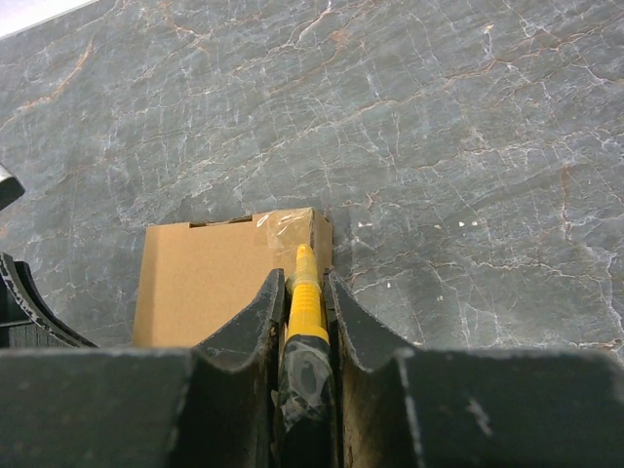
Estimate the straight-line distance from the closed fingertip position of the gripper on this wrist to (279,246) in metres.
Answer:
0.076

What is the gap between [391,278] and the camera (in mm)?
230

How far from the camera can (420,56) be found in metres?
0.258

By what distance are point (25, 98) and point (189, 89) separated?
0.246m

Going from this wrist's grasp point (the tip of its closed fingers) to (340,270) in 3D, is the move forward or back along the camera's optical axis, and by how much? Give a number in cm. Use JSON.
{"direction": "forward", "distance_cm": 9.4}

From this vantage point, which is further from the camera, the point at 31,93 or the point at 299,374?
the point at 31,93

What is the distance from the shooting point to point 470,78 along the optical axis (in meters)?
0.241

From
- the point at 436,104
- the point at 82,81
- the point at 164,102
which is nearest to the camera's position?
the point at 436,104

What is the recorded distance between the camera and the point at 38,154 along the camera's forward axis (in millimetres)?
400

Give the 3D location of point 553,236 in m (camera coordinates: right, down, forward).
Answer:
(0.130, 0.001, 0.202)

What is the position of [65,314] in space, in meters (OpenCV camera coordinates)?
(-0.212, 0.069, 0.327)

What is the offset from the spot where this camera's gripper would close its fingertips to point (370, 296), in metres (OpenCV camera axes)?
(0.039, 0.020, 0.082)

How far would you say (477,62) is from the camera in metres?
0.242

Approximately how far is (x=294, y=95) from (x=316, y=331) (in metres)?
0.237

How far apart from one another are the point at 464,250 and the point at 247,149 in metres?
0.174

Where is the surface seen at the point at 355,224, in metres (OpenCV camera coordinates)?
(0.029, -0.006, 0.247)

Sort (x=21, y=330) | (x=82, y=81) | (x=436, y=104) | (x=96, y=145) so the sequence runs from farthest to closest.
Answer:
(x=82, y=81)
(x=96, y=145)
(x=436, y=104)
(x=21, y=330)

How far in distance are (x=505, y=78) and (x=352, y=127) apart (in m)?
0.099

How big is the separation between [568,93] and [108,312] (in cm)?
35.7

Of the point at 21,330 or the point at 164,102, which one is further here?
the point at 164,102

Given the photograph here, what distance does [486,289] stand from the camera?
0.209 metres

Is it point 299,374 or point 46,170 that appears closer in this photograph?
point 299,374

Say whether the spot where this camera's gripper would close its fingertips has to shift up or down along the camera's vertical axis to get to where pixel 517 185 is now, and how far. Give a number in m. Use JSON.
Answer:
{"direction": "up", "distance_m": 0.046}

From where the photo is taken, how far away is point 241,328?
0.092 meters

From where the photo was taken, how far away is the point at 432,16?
0.861ft

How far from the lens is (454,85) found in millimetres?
244

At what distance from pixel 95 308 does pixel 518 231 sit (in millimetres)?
320
